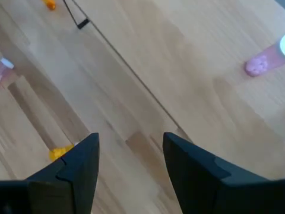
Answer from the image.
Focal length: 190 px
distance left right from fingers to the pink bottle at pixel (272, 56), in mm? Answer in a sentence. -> For the fingers to line up with the pink bottle at pixel (272, 56), the hand should shift 142 millimeters to the right.
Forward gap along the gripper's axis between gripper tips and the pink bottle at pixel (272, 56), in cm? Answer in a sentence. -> The forward distance from the fingertips along the gripper's pointing direction to the pink bottle at pixel (272, 56) is 9.6 centimeters.
